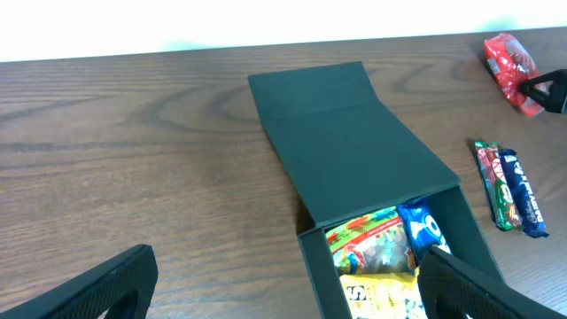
container visible? Write 1 for yes and 0 for no. -> 1
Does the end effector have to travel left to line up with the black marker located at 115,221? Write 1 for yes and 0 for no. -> No black marker visible.
